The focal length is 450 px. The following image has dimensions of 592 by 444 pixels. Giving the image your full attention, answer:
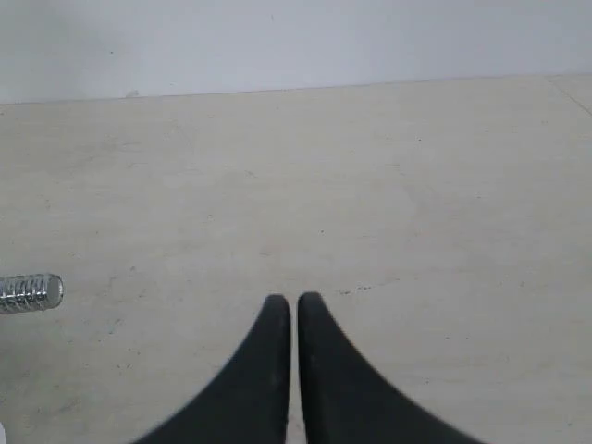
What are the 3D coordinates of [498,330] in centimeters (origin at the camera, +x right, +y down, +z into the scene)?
(13.9, 8.7, 31.3)

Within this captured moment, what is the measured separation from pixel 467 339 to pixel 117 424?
0.228 m

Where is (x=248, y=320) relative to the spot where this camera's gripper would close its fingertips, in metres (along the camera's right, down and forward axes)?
(-0.035, 0.052, 0.210)

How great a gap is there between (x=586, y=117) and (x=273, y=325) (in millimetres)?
586

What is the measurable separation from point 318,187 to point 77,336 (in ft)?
0.815

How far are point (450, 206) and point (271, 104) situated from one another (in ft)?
0.972

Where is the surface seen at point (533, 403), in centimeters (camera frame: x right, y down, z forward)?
(14.1, 11.9, 27.1)

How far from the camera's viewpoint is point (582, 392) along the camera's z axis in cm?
27.5

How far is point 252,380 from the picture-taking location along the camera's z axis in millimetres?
76

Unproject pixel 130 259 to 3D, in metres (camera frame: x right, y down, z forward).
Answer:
(-0.138, 0.048, 0.386)

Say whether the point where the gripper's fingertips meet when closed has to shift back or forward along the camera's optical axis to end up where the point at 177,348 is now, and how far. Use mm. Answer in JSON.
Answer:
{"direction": "forward", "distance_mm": 193}

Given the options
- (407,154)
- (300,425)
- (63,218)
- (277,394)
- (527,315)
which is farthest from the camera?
(407,154)

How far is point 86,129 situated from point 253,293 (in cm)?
37.0

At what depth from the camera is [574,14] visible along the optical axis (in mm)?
594

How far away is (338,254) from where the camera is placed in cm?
37.9

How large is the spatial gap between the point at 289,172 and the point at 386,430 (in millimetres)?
428

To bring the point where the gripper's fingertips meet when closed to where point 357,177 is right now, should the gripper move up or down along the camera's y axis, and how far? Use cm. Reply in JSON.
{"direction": "up", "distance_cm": 6.0}

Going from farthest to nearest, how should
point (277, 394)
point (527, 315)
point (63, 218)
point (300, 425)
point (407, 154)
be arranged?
point (407, 154) > point (63, 218) > point (527, 315) > point (300, 425) > point (277, 394)

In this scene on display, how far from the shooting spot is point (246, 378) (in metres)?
0.077

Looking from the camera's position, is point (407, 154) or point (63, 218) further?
point (407, 154)

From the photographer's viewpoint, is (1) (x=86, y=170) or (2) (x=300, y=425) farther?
(1) (x=86, y=170)

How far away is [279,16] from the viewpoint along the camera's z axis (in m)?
0.592

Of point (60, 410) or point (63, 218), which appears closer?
point (60, 410)

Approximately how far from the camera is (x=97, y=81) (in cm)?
64.7

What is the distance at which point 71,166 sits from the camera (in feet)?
1.678

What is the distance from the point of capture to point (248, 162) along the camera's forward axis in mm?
504

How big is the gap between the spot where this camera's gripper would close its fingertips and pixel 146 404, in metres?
0.207
